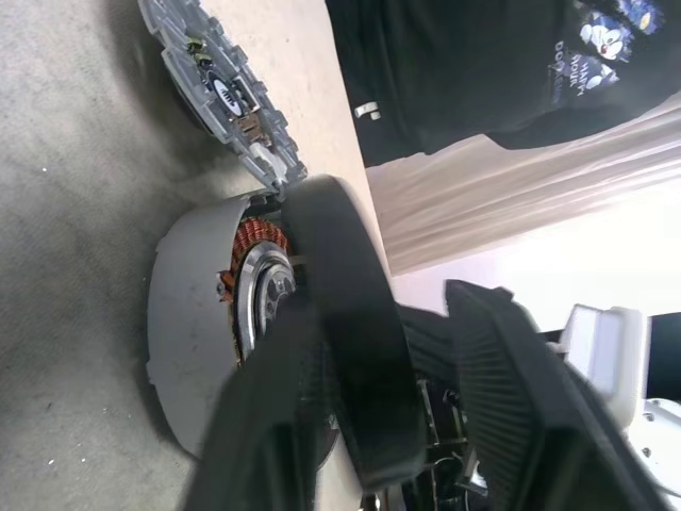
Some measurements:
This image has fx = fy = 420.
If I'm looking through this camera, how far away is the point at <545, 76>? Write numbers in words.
Seventy-two centimetres.
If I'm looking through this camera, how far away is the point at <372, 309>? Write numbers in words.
Nine centimetres.
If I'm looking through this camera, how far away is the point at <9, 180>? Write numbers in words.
Eight centimetres.
